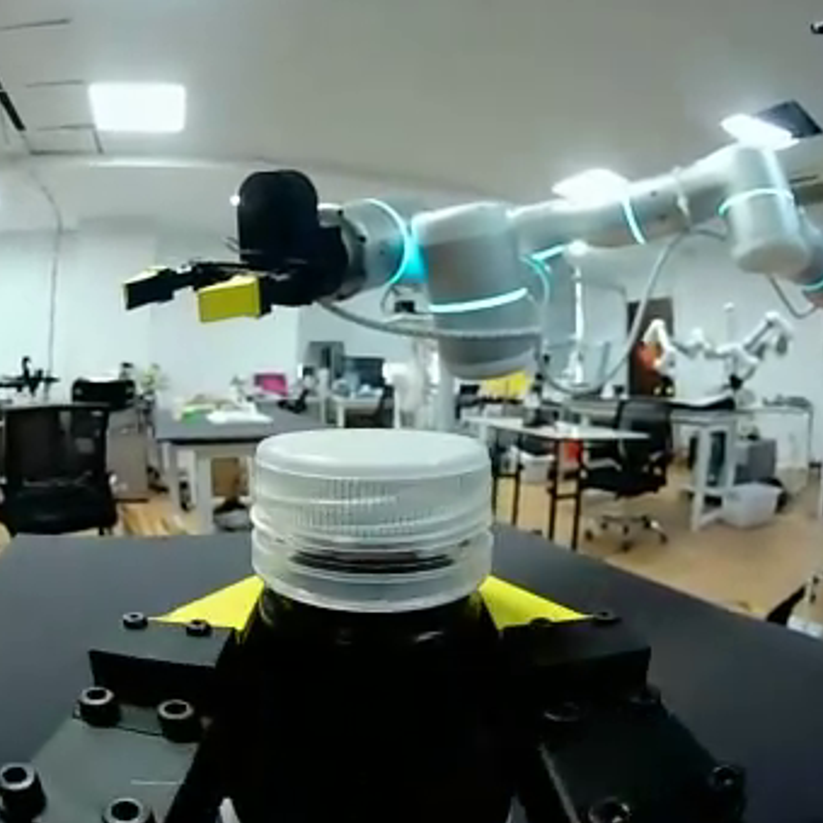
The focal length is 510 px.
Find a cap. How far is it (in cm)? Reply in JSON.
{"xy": [371, 519], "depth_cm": 8.1}
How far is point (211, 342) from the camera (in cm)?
450.7
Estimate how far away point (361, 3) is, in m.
1.77
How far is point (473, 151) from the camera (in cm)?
335.9
